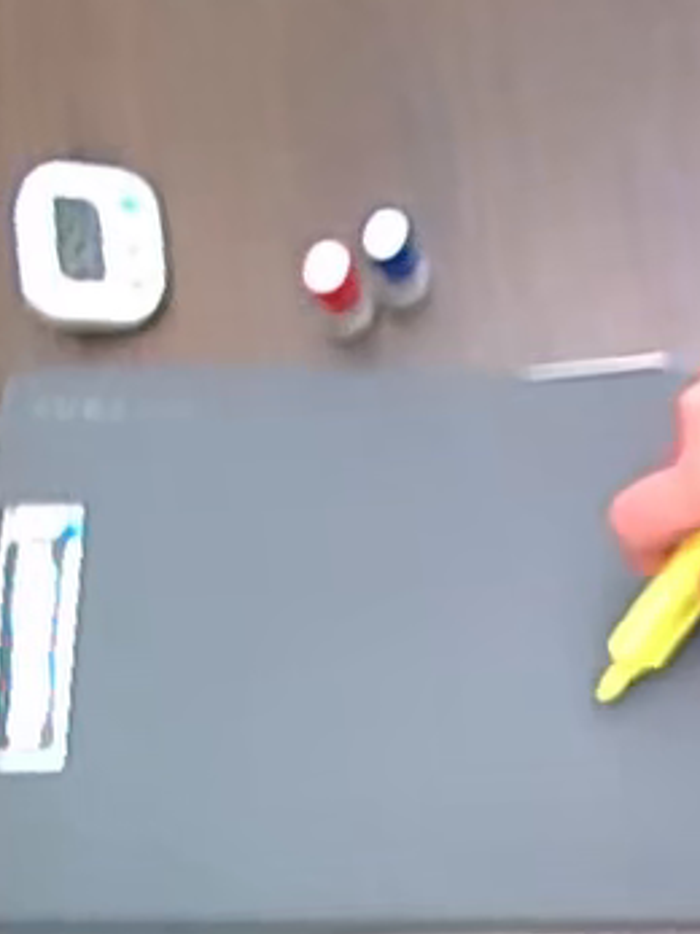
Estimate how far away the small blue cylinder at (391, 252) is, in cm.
72.3
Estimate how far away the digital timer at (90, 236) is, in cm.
74.7
